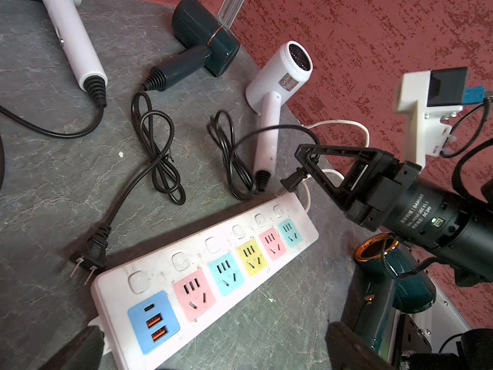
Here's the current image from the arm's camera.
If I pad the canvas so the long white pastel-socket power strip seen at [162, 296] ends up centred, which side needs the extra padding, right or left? left
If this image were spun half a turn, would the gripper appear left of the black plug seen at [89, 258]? yes
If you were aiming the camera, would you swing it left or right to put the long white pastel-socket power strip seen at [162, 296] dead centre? left
